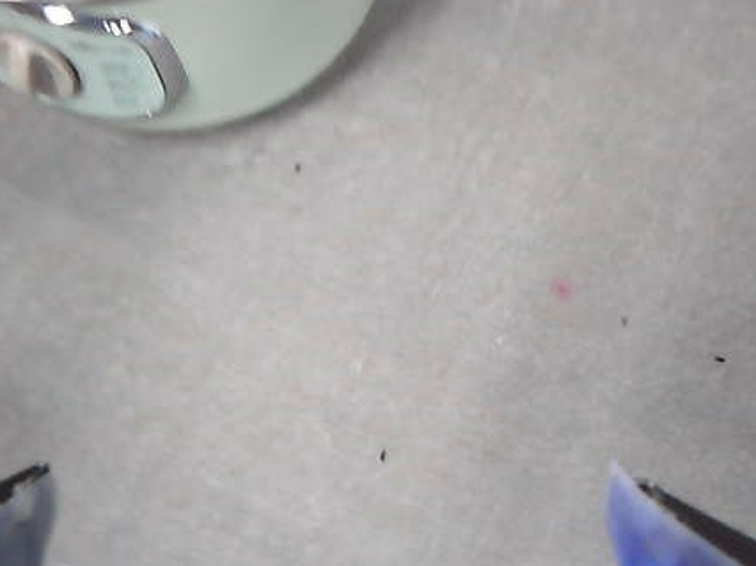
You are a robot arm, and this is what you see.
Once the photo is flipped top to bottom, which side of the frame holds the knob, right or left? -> Left.
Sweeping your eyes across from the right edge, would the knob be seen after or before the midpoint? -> After.
